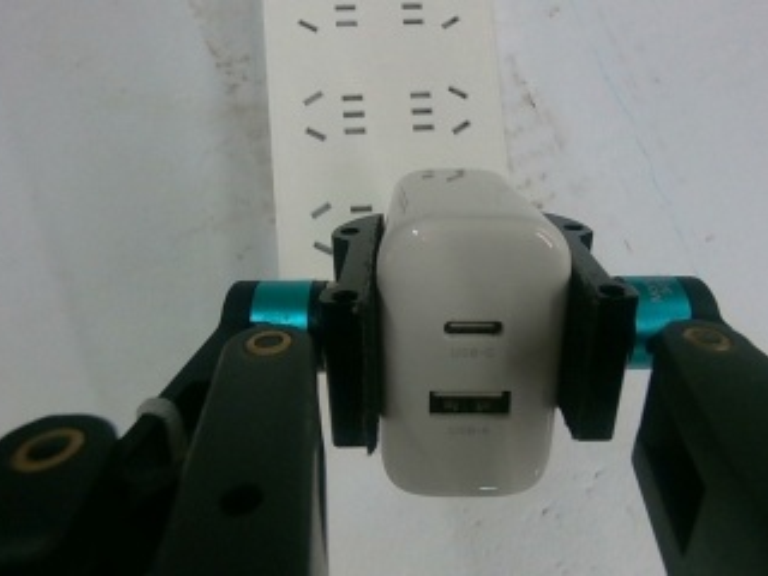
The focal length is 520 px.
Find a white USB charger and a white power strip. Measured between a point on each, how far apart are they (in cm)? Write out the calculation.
White USB charger: pixel (464, 349), depth ≈ 9.1 cm
White power strip: pixel (387, 109), depth ≈ 19.2 cm
Offset in the image plane ≈ 7.9 cm
Depth offset = 19.2 − 9.1 = 10.1 cm
Distance = √(offset in the image plane² + depth offset²) = √(7.9² + 10.1²) = 12.8 cm
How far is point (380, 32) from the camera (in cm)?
19.6
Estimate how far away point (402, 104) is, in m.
0.19
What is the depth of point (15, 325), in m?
0.20
